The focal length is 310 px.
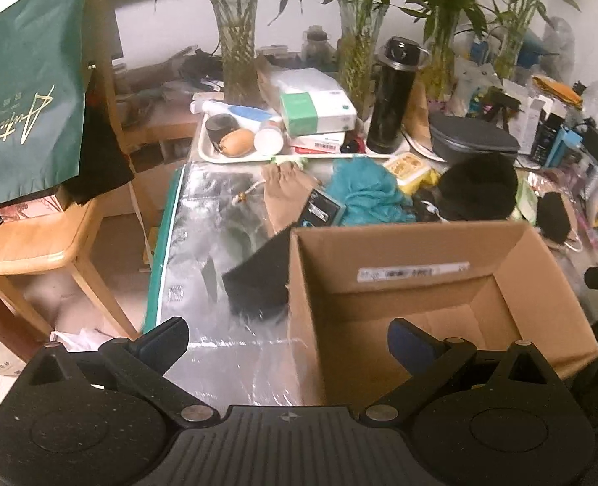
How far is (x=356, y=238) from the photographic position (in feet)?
0.823

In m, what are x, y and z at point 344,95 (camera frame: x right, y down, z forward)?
(0.092, -0.293, 0.568)

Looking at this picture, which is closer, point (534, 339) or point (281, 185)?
point (534, 339)

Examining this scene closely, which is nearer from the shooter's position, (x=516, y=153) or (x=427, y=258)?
(x=427, y=258)

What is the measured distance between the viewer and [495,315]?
1.058 feet

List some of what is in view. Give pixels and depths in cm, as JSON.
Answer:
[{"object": "black cap", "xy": [480, 187], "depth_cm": 43.6}, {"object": "wooden chair", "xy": [26, 246], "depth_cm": 43.7}, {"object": "black flask", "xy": [391, 94], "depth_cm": 51.1}, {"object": "black face mask", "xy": [551, 216], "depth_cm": 46.5}, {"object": "black cloth", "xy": [257, 279], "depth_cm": 36.1}, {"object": "tan drawstring pouch", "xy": [286, 187], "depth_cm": 48.1}]

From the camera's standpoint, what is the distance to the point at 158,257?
1.389ft

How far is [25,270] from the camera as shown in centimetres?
41.9

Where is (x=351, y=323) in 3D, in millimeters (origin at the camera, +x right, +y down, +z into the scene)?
(64, 96, 362)

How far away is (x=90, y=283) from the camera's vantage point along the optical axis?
1.726 ft

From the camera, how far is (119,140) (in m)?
0.671

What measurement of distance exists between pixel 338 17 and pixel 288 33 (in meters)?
0.194

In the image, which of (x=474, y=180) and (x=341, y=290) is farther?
(x=474, y=180)

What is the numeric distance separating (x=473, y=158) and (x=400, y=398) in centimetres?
57.8

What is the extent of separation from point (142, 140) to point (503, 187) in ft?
3.046

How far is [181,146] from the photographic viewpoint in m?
0.910

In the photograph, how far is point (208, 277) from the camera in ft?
1.330

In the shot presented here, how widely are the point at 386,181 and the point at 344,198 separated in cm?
6.3
